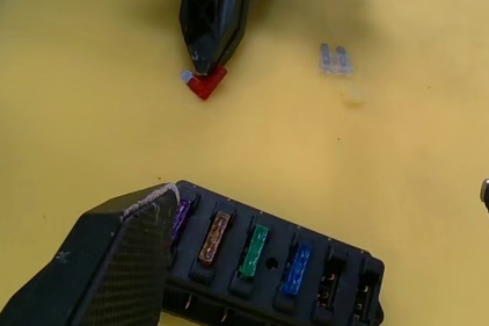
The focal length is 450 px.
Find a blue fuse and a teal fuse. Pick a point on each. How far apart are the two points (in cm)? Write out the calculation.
Blue fuse: at (292, 283), depth ≈ 17.0 cm
Teal fuse: at (248, 268), depth ≈ 16.7 cm
Offset in the image plane ≈ 1.8 cm
Depth offset = 17.0 − 16.7 = 0.3 cm
Total distance = √(offset in the image plane² + depth offset²) = √(1.8² + 0.3²) = 1.8 cm
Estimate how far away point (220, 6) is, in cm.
20.9
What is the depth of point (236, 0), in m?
0.215
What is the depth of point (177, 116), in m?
0.208
